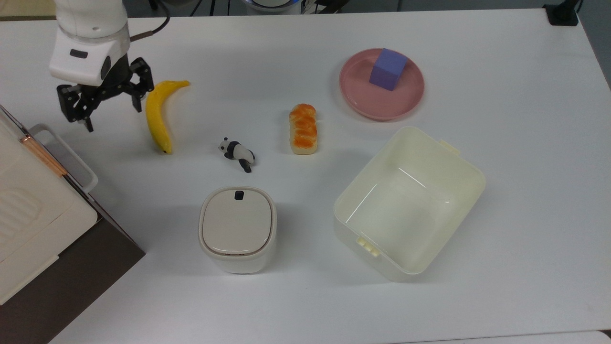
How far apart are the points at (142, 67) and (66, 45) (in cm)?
15.2
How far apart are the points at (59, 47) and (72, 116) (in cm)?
14.9
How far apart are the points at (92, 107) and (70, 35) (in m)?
0.150
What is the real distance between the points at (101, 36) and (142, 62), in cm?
14.4
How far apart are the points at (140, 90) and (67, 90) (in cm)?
11.9
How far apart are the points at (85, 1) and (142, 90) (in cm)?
23.9
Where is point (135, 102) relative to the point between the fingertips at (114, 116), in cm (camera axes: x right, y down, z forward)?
3.5, -2.7, 0.6
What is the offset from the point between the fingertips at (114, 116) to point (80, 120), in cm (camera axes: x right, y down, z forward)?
-3.3, 1.2, -4.9
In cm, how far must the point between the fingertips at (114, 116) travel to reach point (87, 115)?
6.4
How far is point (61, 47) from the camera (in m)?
0.549
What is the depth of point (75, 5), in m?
0.509
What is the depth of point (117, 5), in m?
0.544
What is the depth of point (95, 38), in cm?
55.3
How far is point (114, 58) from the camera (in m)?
0.585
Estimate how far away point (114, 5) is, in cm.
53.6
